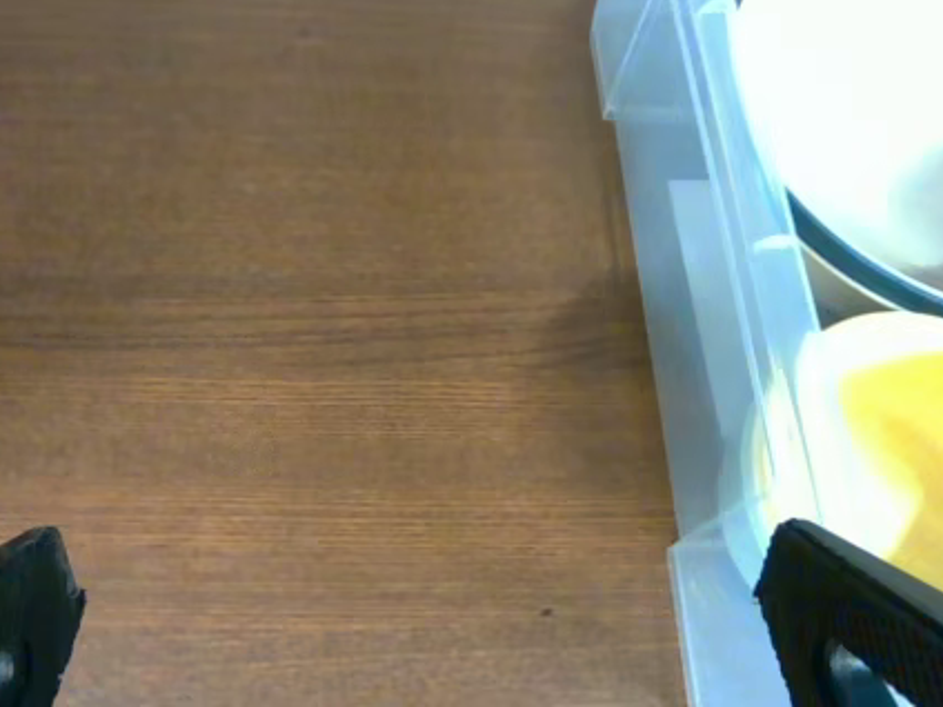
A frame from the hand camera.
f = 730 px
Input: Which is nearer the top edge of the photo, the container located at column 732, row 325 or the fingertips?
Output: the container located at column 732, row 325
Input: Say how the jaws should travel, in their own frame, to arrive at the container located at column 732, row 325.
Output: right by 9.0 centimeters, down by 2.5 centimeters, forward by 11.7 centimeters
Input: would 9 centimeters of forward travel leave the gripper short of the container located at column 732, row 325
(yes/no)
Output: yes
